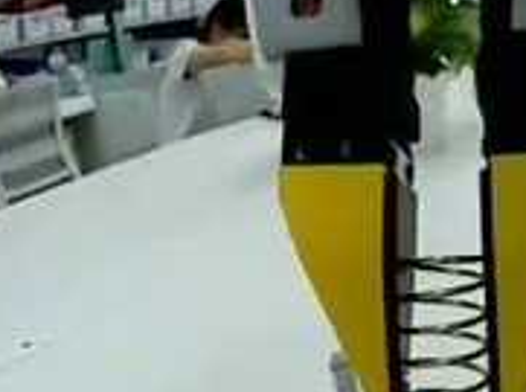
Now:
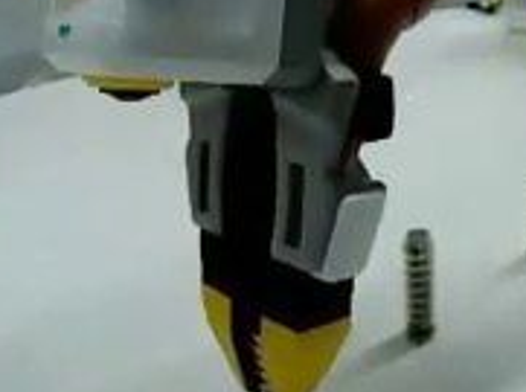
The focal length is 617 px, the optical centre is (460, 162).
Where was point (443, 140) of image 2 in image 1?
[243, 298]
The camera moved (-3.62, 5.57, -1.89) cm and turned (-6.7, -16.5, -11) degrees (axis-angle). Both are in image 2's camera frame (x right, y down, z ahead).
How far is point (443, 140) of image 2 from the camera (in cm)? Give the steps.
Same point in image 1: (243, 298)
Lens distortion: too large to triangulate
Depth by eye ≈ 59.4 cm
